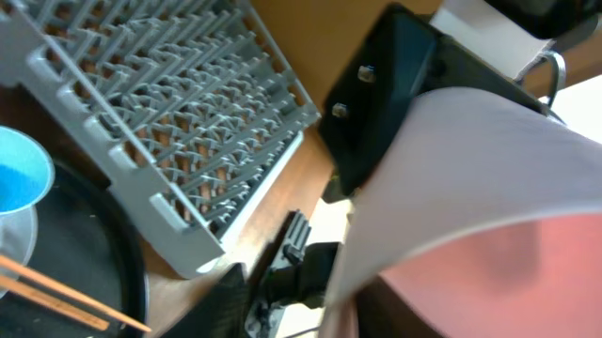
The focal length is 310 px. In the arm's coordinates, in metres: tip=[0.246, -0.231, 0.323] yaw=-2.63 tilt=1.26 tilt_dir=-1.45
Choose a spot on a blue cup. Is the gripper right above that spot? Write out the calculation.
Blue cup: at (25, 162)
Spot straight below the gripper: (298, 277)
Gap right in the picture ≈ -0.066 m
Gap up in the picture ≈ 0.132 m
Picture right, in the arm's axes = (cos(yaw), sin(yaw)) = (cos(-2.63), sin(-2.63)) = (-0.872, -0.490)
Picture up, in the arm's axes = (-sin(yaw), cos(yaw)) = (0.490, -0.872)
Move = gap right × picture right + gap up × picture up = -0.066 × (-0.872, -0.490) + 0.132 × (0.490, -0.872) = (0.122, -0.083) m
Target = tip + move = (0.246, -0.231) + (0.122, -0.083) = (0.368, -0.314) m
Length of the move = √(0.122² + (-0.083)²) = 0.148 m
Lined up (within 0.02 m)? 0.148 ≥ 0.02, so no
